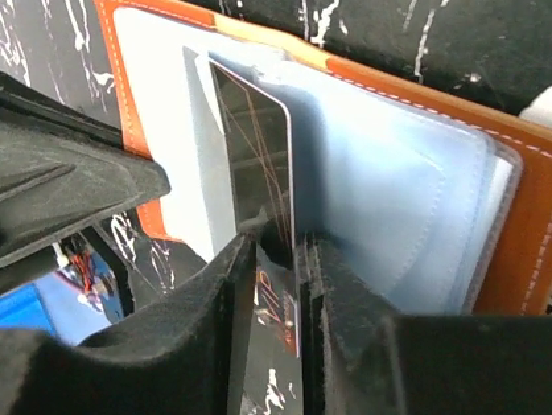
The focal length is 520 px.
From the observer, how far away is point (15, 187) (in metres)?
0.191

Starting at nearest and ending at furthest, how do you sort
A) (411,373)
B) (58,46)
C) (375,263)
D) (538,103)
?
(411,373) < (538,103) < (375,263) < (58,46)

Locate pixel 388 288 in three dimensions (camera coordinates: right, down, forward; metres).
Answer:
(0.028, 0.020, 0.129)

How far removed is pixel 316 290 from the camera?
0.108 m

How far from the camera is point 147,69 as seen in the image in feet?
0.551

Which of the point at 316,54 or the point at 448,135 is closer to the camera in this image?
the point at 448,135

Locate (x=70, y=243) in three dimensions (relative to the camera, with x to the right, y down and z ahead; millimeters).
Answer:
(-155, 27, 403)

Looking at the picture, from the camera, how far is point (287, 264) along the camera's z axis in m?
0.153

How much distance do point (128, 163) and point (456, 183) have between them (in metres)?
0.129

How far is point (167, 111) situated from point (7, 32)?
20.5 cm

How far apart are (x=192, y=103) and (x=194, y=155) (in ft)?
0.064

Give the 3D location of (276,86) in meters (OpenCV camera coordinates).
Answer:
(0.000, -0.030, 0.129)

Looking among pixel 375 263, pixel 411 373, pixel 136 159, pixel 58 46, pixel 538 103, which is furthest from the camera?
pixel 58 46

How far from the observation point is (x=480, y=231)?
10.2cm

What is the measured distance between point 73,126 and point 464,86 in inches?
6.01

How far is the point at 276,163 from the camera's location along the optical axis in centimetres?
13.6

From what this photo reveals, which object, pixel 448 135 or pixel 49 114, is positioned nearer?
pixel 448 135

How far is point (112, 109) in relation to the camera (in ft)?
0.778

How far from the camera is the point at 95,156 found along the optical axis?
0.192 metres

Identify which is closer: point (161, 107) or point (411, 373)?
point (411, 373)

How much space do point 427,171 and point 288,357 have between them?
12.5 cm

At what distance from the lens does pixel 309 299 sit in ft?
0.370

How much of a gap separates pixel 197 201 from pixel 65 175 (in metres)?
0.052
